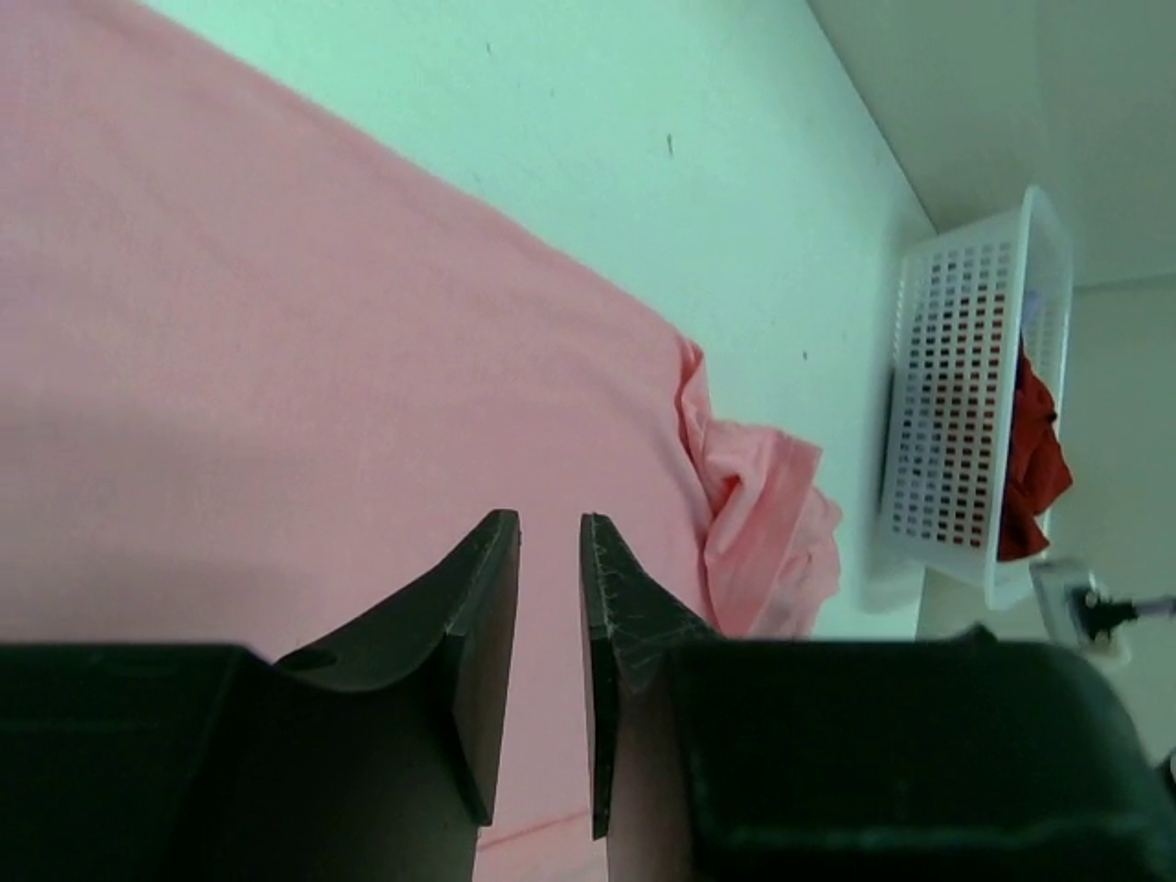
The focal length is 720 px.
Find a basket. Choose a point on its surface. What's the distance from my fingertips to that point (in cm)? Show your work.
Where the fingertips would meet: pixel (548, 529), depth ≈ 14.9 cm
Basket: pixel (958, 397), depth ≈ 59.2 cm
Ahead = object depth − fingertip depth = 59.2 − 14.9 = 44.3 cm
Right of the fingertips ≈ 32.2 cm
Down from the fingertips ≈ -5.8 cm
Total distance = √(ahead² + right² + down²) = √(44.3² + 32.2² + (-5.8)²) = 55.1 cm
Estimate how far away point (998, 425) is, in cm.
55.9
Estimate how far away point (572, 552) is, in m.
0.342
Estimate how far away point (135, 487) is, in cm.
20.0
